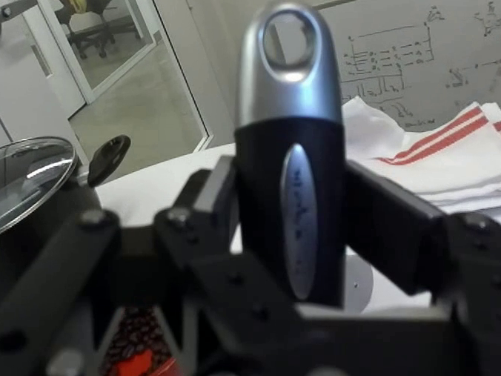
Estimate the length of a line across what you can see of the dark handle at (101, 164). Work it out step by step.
Actual size ≈ 7.2 cm
Endpoints: (87, 181), (127, 136)
Size in the image = √((127 − 87)² + (181 − 136)²) = 60 px
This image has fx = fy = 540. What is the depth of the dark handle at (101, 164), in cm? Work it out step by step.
Depth = focal length × actual size ÷ size in the image = 540 × 7.2 ÷ 60 = 64.8 cm
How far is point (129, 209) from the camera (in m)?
0.768
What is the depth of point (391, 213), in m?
0.139
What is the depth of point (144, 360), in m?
0.481
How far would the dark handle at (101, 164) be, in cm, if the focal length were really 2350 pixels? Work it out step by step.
Depth = focal length × actual size ÷ size in the image = 2350 × 7.2 ÷ 60 = 282.0 cm
